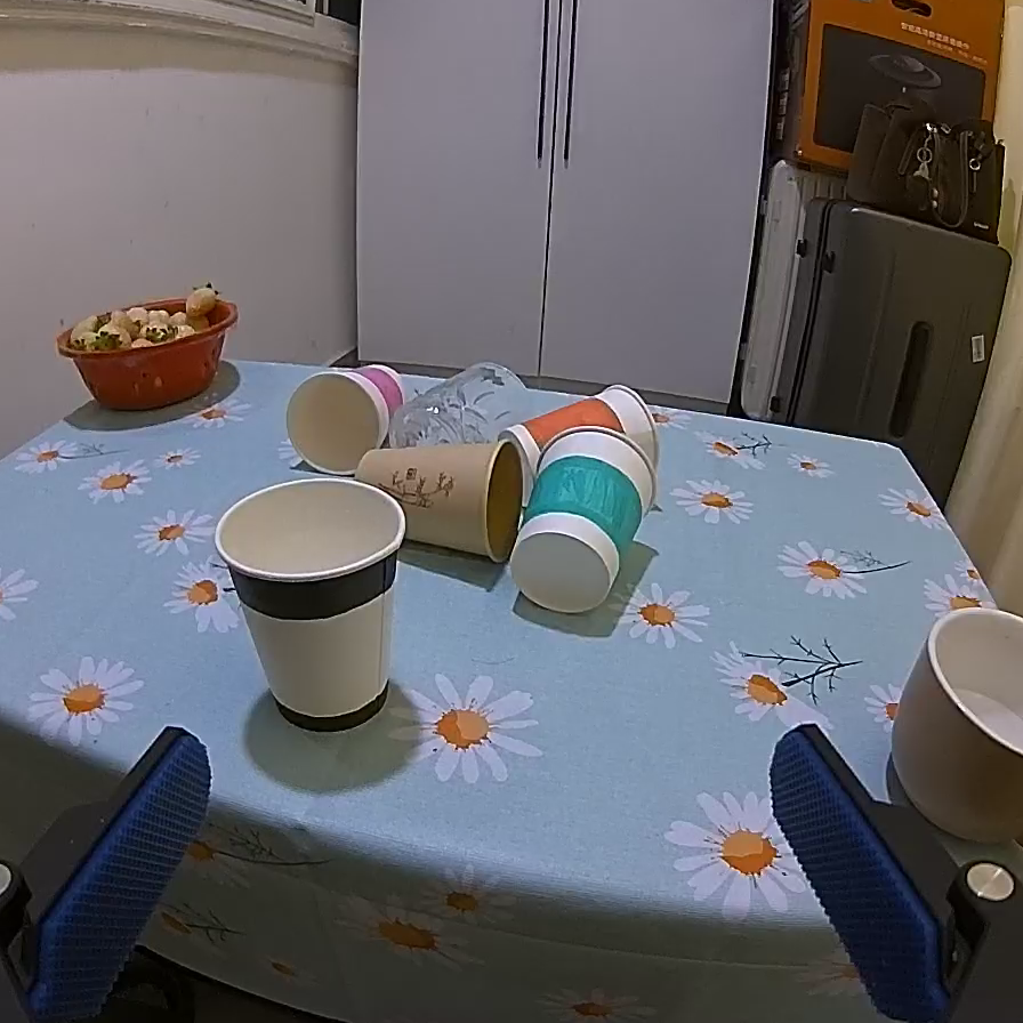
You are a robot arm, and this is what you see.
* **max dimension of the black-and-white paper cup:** 10.6 cm
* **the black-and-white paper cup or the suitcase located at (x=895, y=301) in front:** The black-and-white paper cup
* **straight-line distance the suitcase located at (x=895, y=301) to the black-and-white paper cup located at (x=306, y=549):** 117.2 cm
